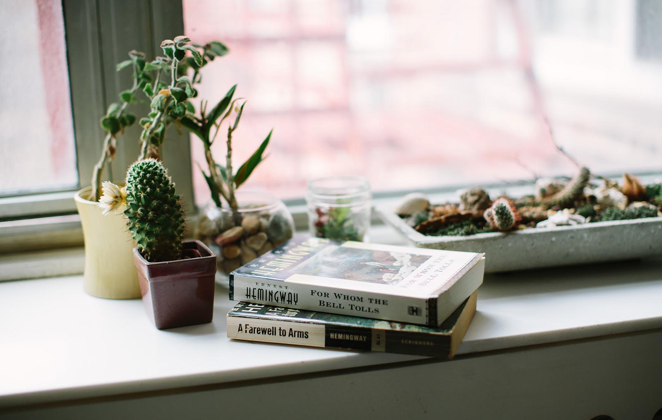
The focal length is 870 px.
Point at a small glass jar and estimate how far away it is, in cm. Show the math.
Position in the image: (244, 228)
Opposite edges: (205, 242), (289, 213)
Apparent span = sqrt((289 - 205)**2 + (242 - 213)**2) = 89 px
True span ~ 9.5 cm
Depth = focal length * true span / apparent span = 870 * 9.5 / 89 = 92.9 cm
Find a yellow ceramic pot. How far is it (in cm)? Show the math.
Position in the image: (107, 252)
Opposite edges: (87, 187), (121, 298)
Apparent span = sqrt((121 - 87)**2 + (298 - 187)**2) = 116 px
True span ~ 11.8 cm
Depth = focal length * true span / apparent span = 870 * 11.8 / 116 = 88.5 cm
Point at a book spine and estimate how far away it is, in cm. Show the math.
Position in the image: (336, 336)
Opposite edges: (227, 324), (449, 346)
Apparent span = sqrt((449 - 227)**2 + (346 - 324)**2) = 223 px
True span ~ 19.9 cm
Depth = focal length * true span / apparent span = 870 * 19.9 / 223 = 77.6 cm
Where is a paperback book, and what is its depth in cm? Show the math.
Position in the image: (360, 280)
Opposite edges: (230, 276), (480, 282)
Apparent span = sqrt((480 - 230)**2 + (282 - 276)**2) = 250 px
True span ~ 23.2 cm
Depth = focal length * true span / apparent span = 870 * 23.2 / 250 = 80.7 cm
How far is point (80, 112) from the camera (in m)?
0.97
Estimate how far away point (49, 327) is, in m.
0.84
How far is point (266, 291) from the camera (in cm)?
80.7
